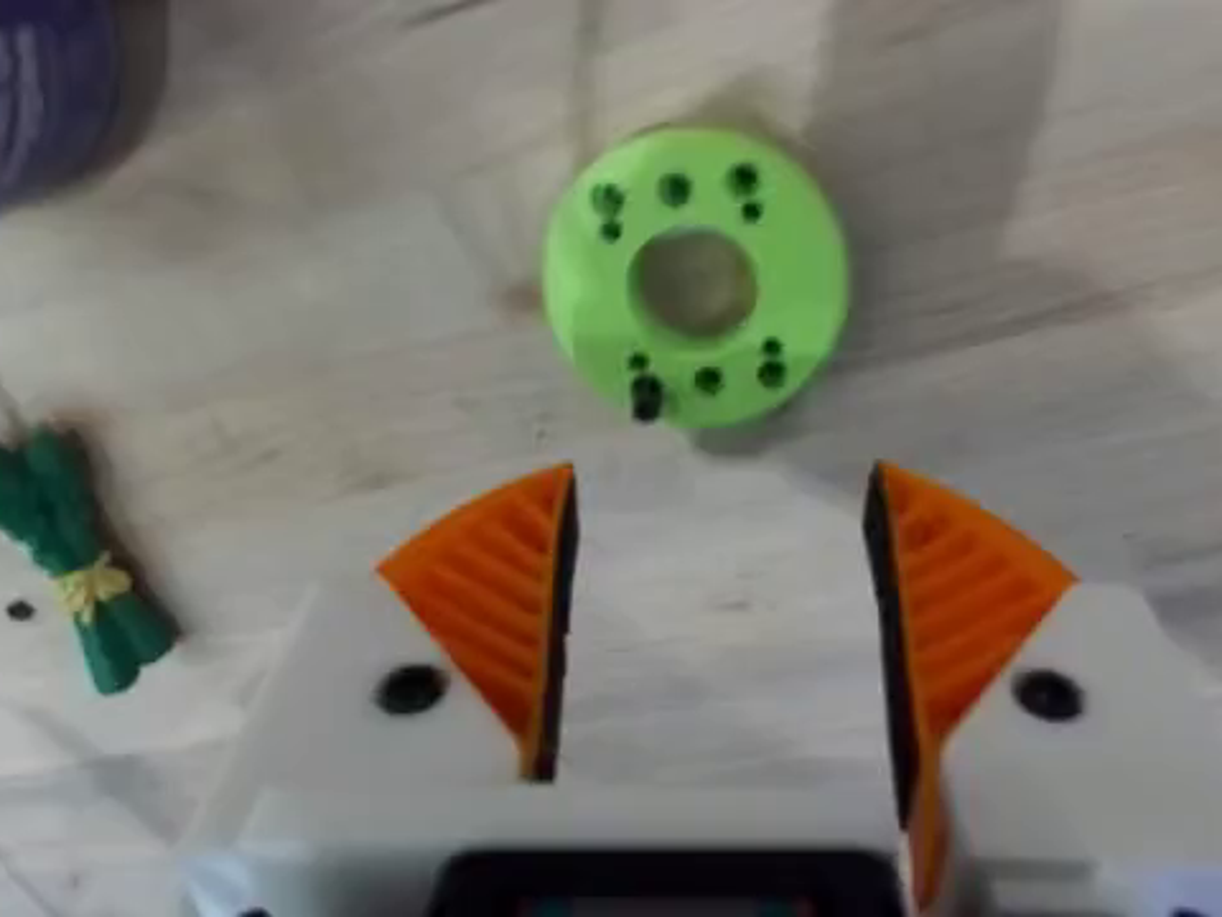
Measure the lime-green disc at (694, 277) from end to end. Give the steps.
Actual size ≈ 8.7 cm
Edges: (543, 277), (846, 277)
Size in pixels = 846 - 543 = 303 px
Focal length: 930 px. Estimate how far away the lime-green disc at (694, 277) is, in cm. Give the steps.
Depth = focal length · actual size / size in pixels = 930 · 8.7 / 303 = 26.7 cm
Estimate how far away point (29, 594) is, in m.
0.37
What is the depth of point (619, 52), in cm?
26.3
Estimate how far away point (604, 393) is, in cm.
28.3
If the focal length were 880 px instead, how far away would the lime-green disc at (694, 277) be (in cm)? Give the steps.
Depth = focal length · actual size / size in pixels = 880 · 8.7 / 303 = 25.3 cm
